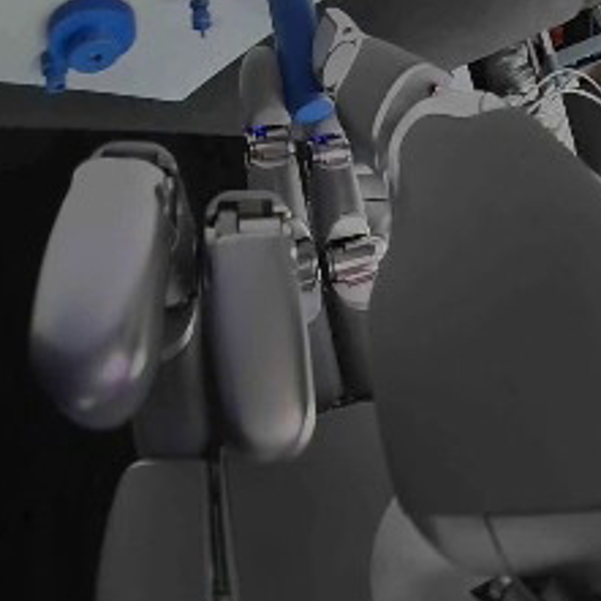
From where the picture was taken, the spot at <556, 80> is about thirty-six inches away.
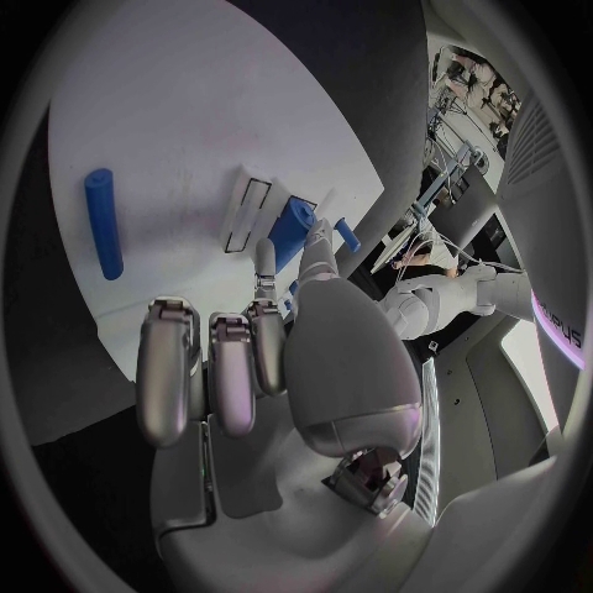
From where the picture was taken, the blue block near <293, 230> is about five inches away.
